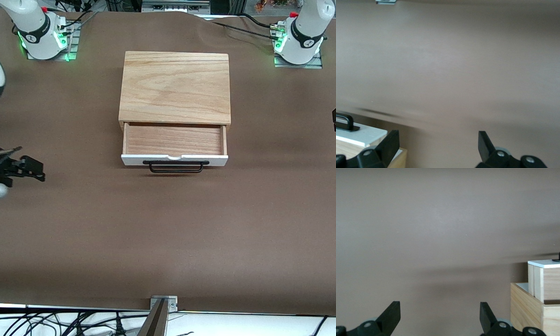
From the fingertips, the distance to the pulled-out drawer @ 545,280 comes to 34.5 cm.
